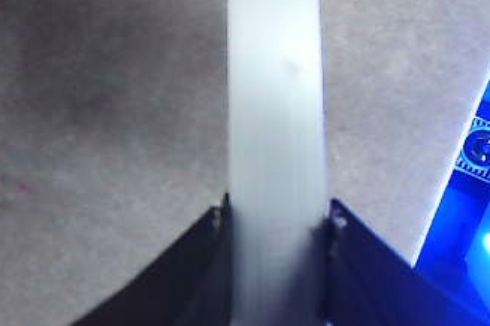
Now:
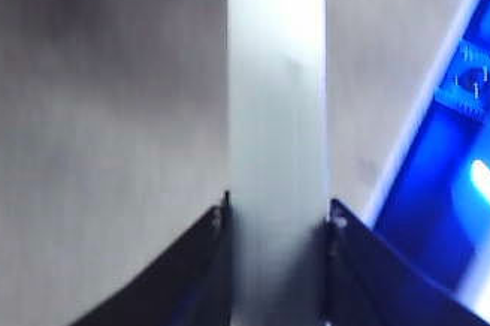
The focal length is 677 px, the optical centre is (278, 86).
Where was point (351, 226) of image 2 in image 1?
on the gripper
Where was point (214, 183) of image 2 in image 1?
hidden
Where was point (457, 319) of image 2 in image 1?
on the gripper
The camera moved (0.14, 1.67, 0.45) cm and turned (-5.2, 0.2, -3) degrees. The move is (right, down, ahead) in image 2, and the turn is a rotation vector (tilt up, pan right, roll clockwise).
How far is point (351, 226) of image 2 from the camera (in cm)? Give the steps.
Same point in image 1: it moves with the camera, so can't triangulate
Depth by eye ≈ 11.7 cm
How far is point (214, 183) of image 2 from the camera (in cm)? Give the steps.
Same point in image 1: hidden, so can't triangulate
Depth by eye ≈ 25.6 cm
